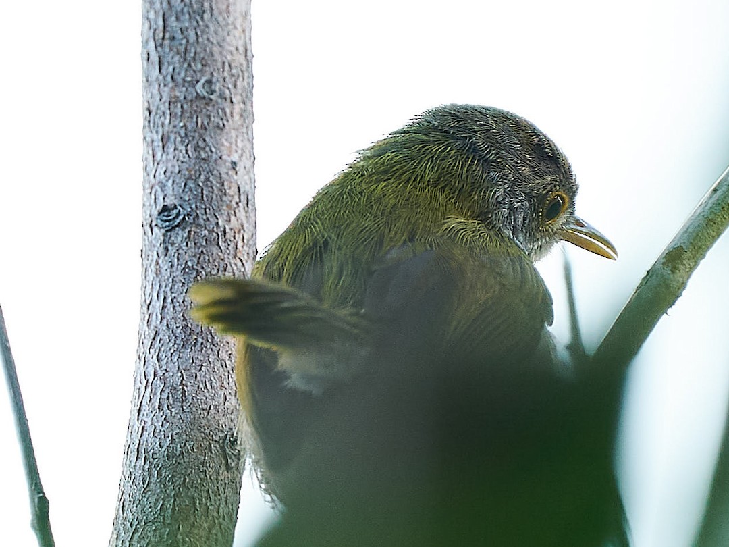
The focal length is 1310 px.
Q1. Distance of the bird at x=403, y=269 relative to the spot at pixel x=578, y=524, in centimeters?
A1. 12.9 centimeters

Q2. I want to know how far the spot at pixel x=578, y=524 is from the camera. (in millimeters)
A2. 147 millimeters

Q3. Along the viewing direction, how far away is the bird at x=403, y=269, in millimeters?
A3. 270 millimeters

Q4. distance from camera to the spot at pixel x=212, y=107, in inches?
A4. 11.5 inches

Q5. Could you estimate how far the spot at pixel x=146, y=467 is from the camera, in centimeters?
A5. 27.7 centimeters

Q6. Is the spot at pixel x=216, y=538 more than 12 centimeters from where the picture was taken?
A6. Yes

